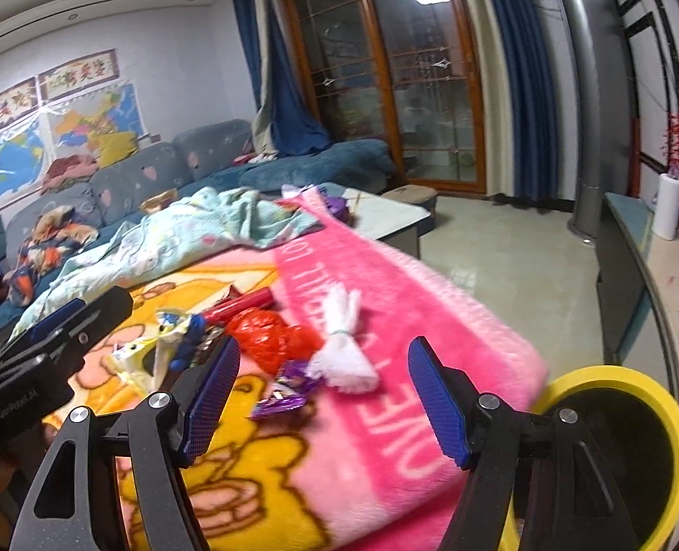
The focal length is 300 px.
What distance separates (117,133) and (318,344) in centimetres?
301.4

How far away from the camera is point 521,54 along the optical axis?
1.157m

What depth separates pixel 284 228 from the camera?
0.572m

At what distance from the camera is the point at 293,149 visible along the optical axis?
2.345 meters

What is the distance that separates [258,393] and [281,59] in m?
2.855

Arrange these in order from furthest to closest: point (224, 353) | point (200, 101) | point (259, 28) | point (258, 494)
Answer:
point (200, 101)
point (259, 28)
point (258, 494)
point (224, 353)

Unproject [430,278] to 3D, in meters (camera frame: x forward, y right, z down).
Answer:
(0.381, 0.120, 0.005)

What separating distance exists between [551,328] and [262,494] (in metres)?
1.143

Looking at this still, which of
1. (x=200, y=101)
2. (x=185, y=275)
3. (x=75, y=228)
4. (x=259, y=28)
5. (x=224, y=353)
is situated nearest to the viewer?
(x=224, y=353)

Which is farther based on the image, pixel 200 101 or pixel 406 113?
pixel 200 101

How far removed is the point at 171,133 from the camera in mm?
2483

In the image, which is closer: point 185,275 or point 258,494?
point 258,494

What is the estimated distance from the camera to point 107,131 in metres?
1.909

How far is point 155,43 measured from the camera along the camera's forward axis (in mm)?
1963

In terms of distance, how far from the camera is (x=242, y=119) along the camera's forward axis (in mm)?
2883

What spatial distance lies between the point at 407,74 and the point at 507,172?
1.166 meters

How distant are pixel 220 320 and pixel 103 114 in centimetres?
296.6

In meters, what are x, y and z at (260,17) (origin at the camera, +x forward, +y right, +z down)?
(1.862, -0.678, -2.332)

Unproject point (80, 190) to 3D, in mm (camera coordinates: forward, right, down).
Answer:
(1678, -2119, -685)

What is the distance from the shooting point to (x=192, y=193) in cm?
216.2

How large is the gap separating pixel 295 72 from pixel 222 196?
8.008 feet

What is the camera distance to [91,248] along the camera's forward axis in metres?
1.370

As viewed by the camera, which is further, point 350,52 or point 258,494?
point 350,52
